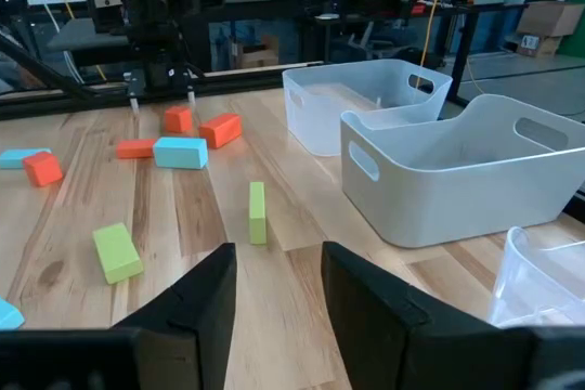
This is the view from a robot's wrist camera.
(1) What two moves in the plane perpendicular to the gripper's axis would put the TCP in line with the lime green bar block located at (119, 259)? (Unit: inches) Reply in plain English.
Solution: Depth aside, aligning with the lime green bar block located at (119, 259) needs a move of 4.7 inches left and 3.7 inches down.
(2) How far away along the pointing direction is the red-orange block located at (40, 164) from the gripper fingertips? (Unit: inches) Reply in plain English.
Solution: Along the tool axis, the red-orange block located at (40, 164) sits beyond the tool tip by 12.2 inches.
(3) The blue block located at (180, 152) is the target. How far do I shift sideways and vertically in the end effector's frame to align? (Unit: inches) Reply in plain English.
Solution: The sideways and vertical offset from the gripper's axis to the blue block located at (180, 152) is 3.8 inches left and 1.8 inches down.
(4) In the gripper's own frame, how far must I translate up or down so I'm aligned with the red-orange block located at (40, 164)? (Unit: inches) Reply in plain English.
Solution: The gripper's vertical error to the red-orange block located at (40, 164), expressed in its own frame, is 2.2 inches down.
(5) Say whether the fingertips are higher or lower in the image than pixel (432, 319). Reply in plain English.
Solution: The fingertips are higher in the image.
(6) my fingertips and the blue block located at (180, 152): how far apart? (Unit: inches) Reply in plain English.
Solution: From the end effector fingertips to the blue block located at (180, 152) it is 13.6 inches.
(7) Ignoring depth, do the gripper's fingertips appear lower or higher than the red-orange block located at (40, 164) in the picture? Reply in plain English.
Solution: The gripper's fingertips are lower in the picture.
